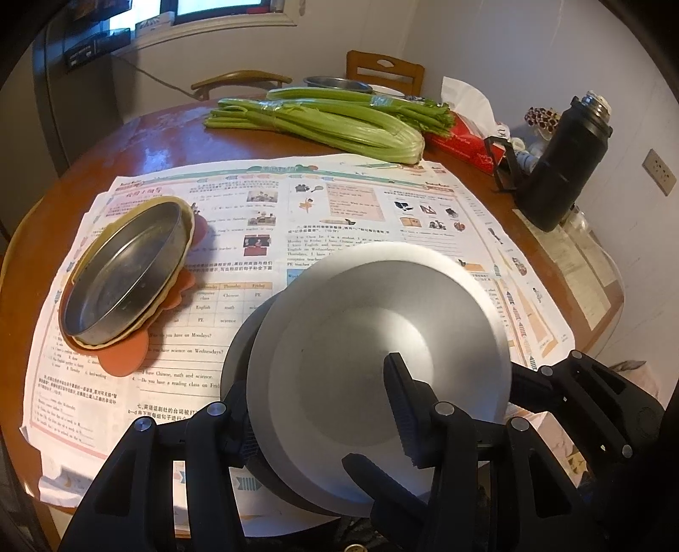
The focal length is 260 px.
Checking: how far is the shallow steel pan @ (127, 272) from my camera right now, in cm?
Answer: 17.6 cm, roughly.
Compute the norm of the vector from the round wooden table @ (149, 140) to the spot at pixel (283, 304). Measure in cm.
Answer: It's about 54.0 cm.
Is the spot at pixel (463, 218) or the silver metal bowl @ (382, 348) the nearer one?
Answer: It's the silver metal bowl @ (382, 348).
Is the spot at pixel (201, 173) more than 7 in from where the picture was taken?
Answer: Yes.
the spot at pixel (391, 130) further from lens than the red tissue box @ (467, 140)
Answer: No.
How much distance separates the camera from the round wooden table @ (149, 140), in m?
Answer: It's 0.360 m away.
